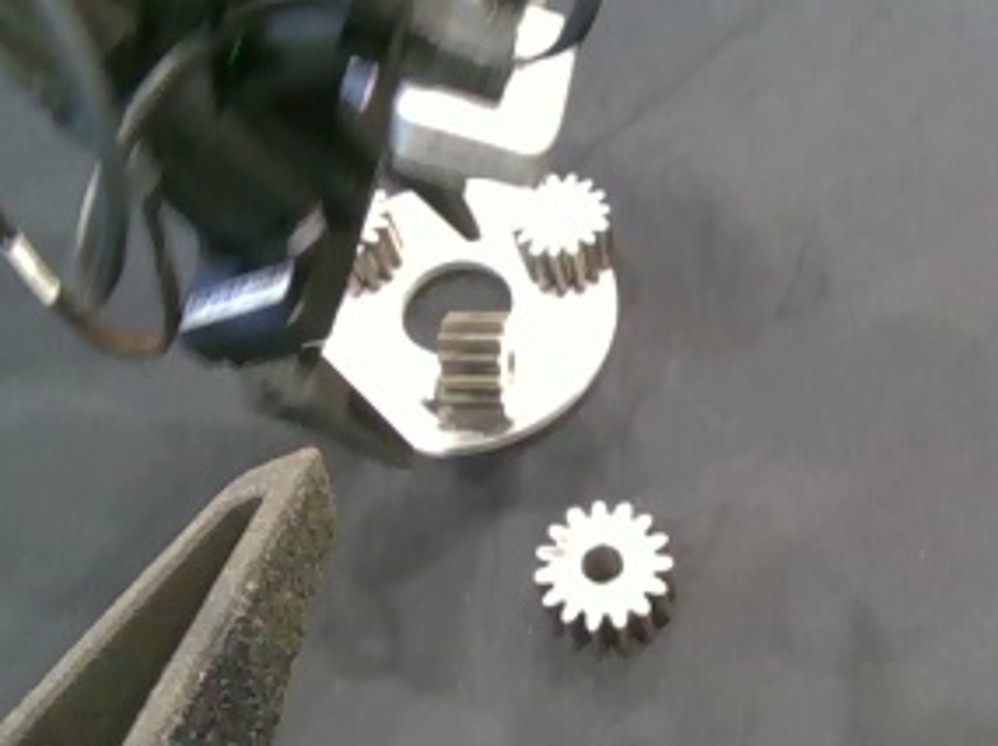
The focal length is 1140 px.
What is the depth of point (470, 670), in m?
0.433
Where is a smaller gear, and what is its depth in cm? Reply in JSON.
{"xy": [565, 243], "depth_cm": 46.3}
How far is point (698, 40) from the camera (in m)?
0.548
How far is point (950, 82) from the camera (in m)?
0.528
